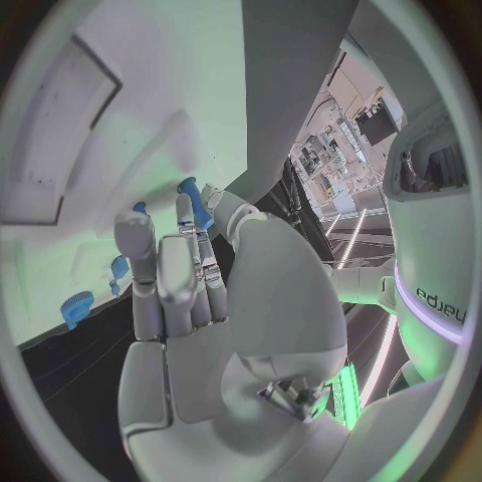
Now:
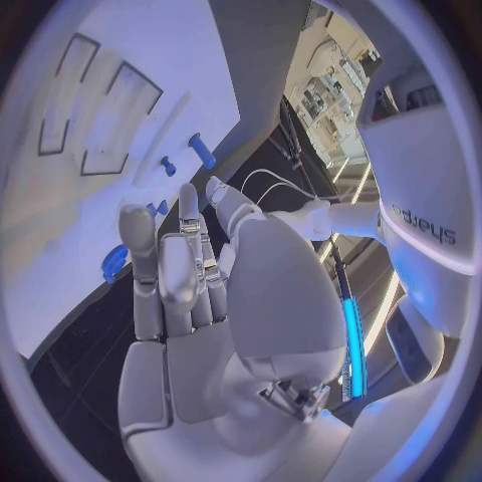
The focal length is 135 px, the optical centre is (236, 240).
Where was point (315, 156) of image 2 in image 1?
[311, 212]
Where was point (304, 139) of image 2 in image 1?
[302, 195]
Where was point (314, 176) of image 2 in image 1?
[309, 232]
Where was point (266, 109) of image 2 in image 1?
[274, 162]
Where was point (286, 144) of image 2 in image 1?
[286, 200]
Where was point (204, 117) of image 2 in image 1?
[203, 157]
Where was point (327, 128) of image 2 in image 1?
[322, 184]
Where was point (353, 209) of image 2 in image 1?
[358, 275]
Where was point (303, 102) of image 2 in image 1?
[300, 159]
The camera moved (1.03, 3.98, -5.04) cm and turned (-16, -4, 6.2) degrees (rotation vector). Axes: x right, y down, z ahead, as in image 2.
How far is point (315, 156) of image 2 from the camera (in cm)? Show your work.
Match in image 1: (311, 212)
Lens distortion: too large to triangulate
Depth ≈ 127.5 cm
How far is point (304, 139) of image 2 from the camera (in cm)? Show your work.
Match in image 1: (302, 195)
Lens distortion: too large to triangulate
Depth ≈ 120.6 cm
